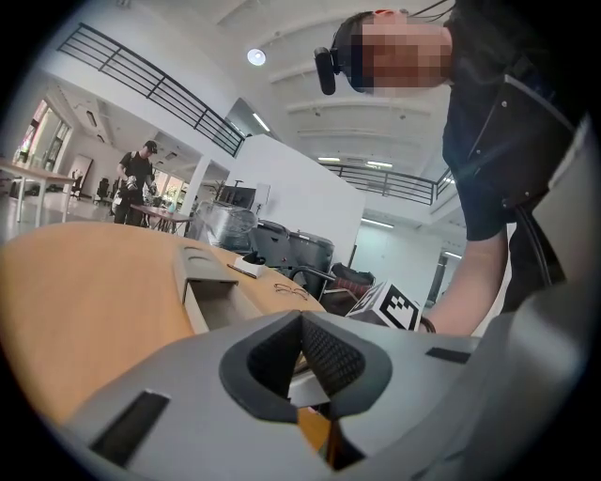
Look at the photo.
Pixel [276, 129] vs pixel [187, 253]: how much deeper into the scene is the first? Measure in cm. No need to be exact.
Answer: 547 cm
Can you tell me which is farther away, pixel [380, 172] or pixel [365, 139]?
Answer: pixel [365, 139]
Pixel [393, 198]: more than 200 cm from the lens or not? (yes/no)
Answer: yes
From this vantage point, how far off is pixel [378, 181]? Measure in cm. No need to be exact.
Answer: 444 cm
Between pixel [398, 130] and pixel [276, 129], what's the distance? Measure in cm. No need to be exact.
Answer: 561 cm
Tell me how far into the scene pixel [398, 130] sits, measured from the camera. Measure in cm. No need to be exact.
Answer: 444 cm
